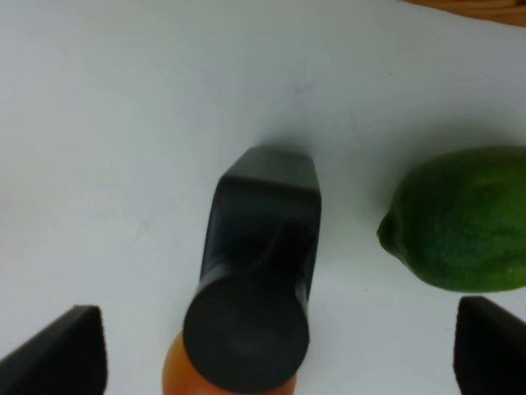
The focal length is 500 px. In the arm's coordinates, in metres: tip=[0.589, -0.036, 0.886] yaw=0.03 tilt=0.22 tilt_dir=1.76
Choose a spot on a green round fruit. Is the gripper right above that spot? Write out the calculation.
Green round fruit: pixel (454, 224)
Where the gripper would land: (275, 320)
Error right in the image ≈ 0.070 m
Error up in the image ≈ 0.006 m
Image right, in the arm's axes = (cos(yaw), sin(yaw)) = (cos(0.03), sin(0.03)) = (1.000, 0.030)
Image up, in the arm's axes = (-sin(yaw), cos(yaw)) = (-0.030, 1.000)
Move = error right · image right + error up · image up = 0.070 · (1.000, 0.030) + 0.006 · (-0.030, 1.000) = (0.070, 0.008) m
Goal = tip + move = (0.589, -0.036) + (0.070, 0.008) = (0.659, -0.028) m
Distance to move = √(0.070² + 0.008²) = 0.070 m
Lined up (within 0.02 m)? 0.070 ≥ 0.02, so no
